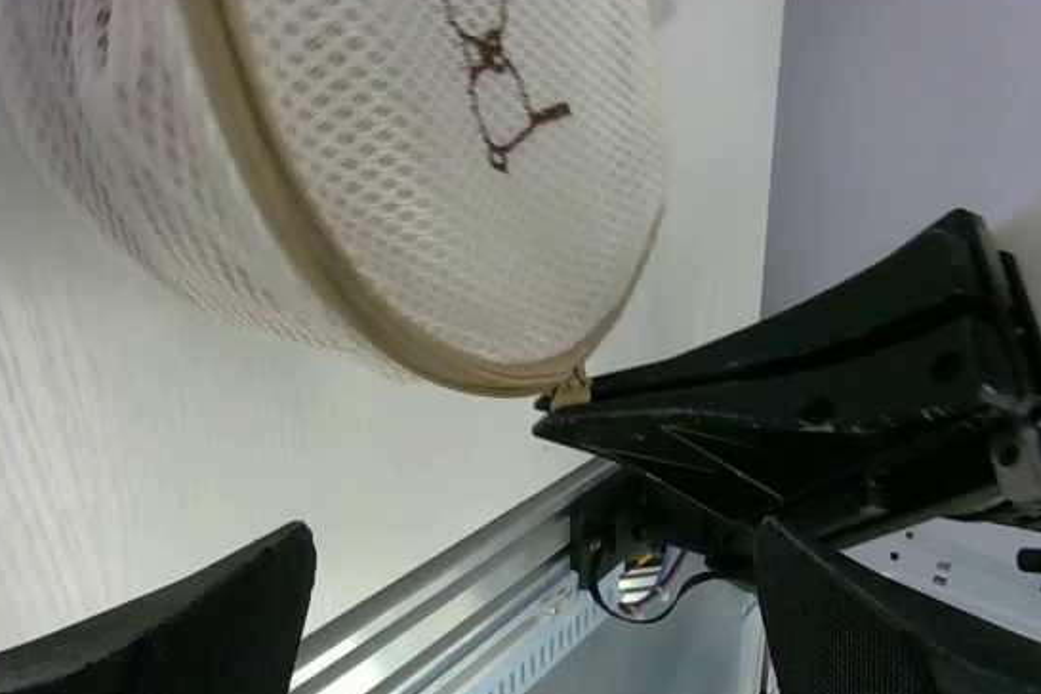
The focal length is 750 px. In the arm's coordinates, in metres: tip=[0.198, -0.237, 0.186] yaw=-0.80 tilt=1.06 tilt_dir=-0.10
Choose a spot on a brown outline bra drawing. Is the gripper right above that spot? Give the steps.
Brown outline bra drawing: at (483, 50)
Where the gripper would land: (108, 408)
Gap right in the picture ≈ 0.042 m
Gap up in the picture ≈ 0.098 m
Picture right, in the arm's axes = (cos(yaw), sin(yaw)) = (cos(-0.80), sin(-0.80)) = (0.697, -0.717)
Picture up, in the arm's axes = (-sin(yaw), cos(yaw)) = (0.717, 0.697)
Move = gap right × picture right + gap up × picture up = 0.042 × (0.697, -0.717) + 0.098 × (0.717, 0.697) = (0.100, 0.038) m
New position = tip + move = (0.198, -0.237) + (0.100, 0.038) = (0.298, -0.199) m
Distance to move = √(0.100² + 0.038²) = 0.107 m
Lined up (within 0.02 m)? 0.107 ≥ 0.02, so no
